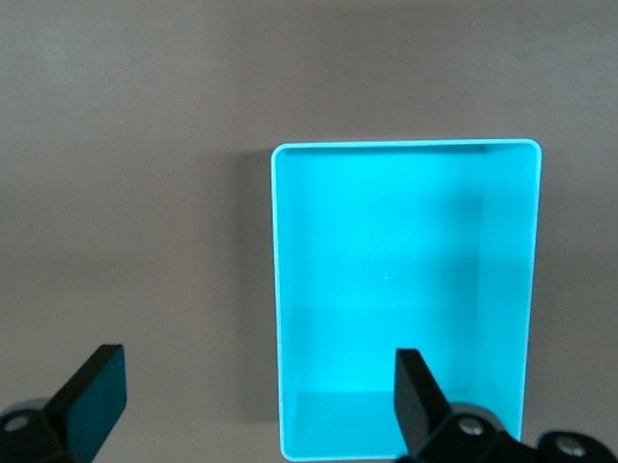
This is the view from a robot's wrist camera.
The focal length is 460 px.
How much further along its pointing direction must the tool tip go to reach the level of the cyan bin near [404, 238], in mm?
356
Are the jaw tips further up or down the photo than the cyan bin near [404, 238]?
down
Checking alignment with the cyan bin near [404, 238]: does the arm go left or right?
right
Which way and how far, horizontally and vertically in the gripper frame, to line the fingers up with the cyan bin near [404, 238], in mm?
right: 138 / down: 37
